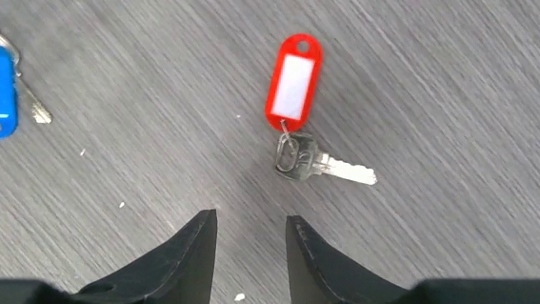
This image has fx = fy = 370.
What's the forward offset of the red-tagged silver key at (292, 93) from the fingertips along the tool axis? 0.068 metres
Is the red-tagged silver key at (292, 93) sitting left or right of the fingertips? Right
